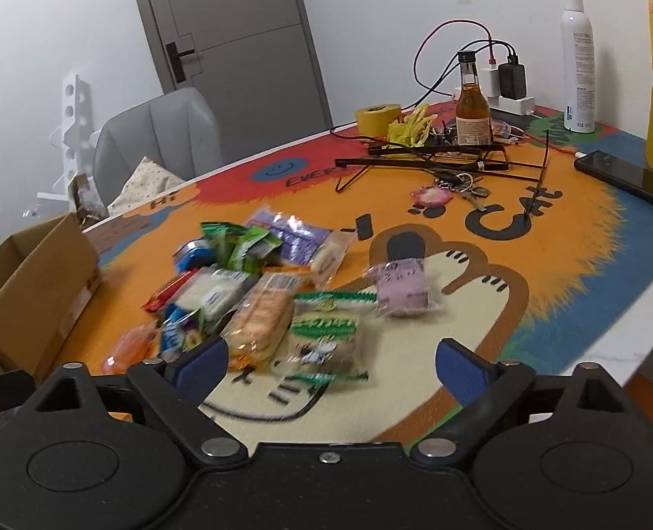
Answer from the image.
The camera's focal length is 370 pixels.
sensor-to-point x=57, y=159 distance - 1.66 metres.
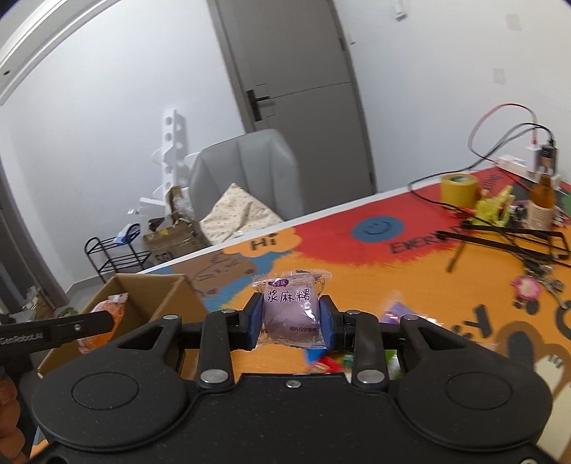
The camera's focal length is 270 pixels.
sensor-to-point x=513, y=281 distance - 0.26 metres.
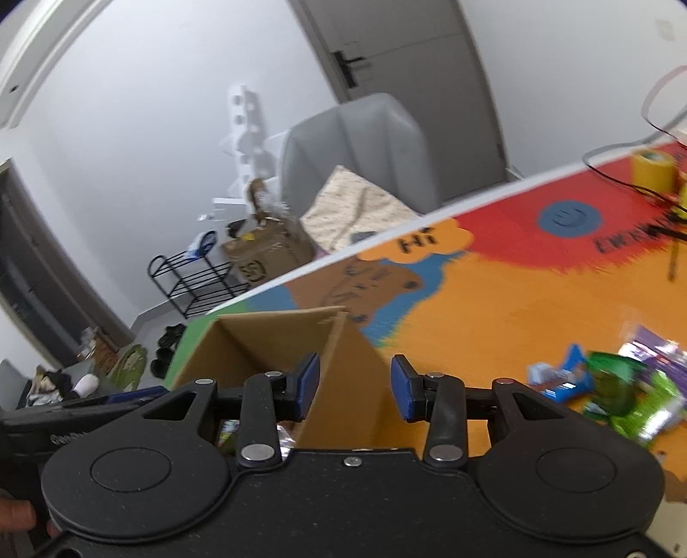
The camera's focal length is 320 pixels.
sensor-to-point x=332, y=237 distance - 0.99 metres.
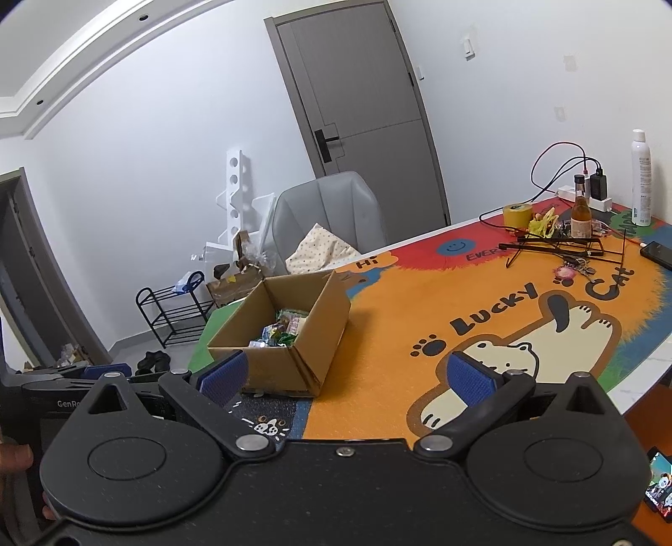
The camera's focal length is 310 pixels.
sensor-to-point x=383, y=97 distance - 1.96 metres.
